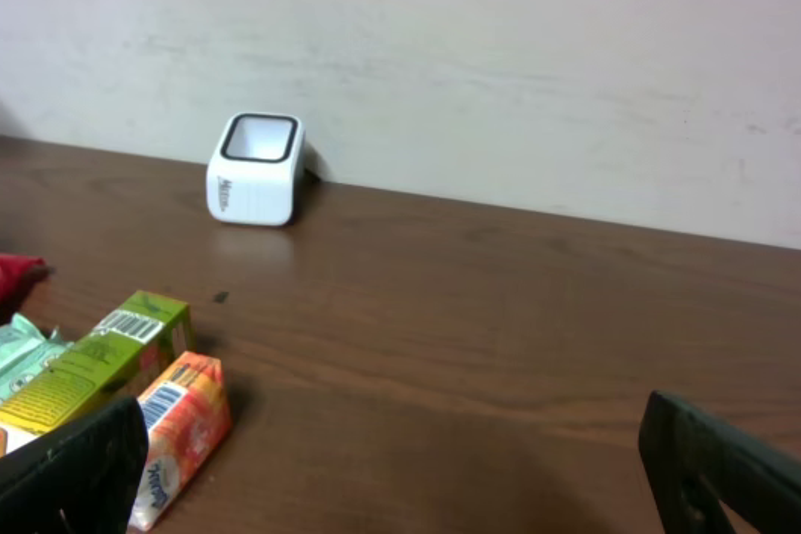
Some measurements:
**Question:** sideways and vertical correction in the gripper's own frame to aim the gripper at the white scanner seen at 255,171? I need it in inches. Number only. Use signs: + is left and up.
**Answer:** (5.2, -2.0)

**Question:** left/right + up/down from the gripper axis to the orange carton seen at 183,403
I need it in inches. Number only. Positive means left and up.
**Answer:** (3.9, -3.6)

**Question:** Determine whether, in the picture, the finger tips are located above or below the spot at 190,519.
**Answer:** above

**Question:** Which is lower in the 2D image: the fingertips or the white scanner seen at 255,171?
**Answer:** the fingertips

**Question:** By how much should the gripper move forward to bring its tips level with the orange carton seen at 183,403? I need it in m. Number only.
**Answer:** 0.116

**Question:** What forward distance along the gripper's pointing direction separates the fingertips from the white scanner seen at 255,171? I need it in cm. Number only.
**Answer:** 40.5

